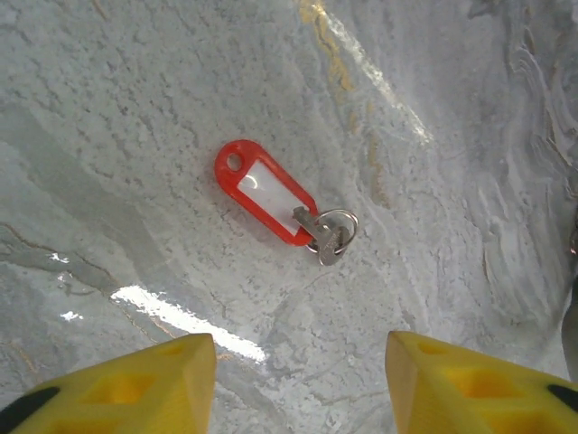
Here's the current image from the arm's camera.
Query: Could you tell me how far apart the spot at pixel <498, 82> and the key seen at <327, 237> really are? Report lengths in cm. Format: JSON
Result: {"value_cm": 11.4}
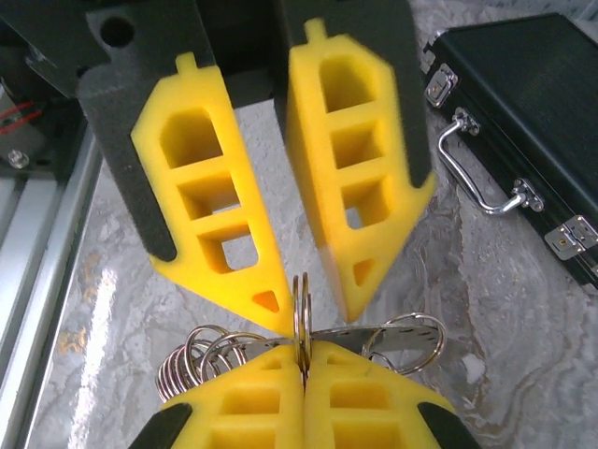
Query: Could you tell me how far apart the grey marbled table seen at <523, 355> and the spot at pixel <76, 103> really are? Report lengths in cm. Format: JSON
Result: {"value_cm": 42.7}
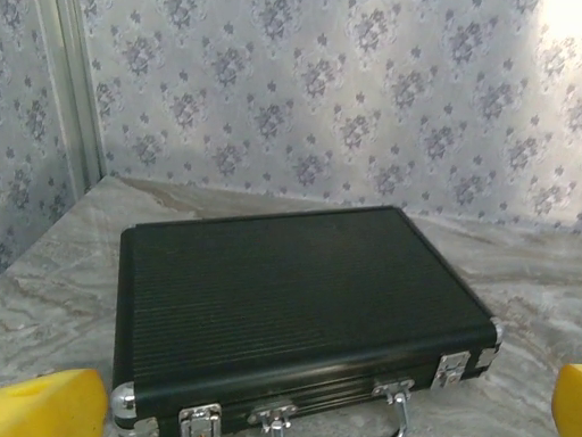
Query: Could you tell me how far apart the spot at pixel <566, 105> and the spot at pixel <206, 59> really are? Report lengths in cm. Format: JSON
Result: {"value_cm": 46.8}
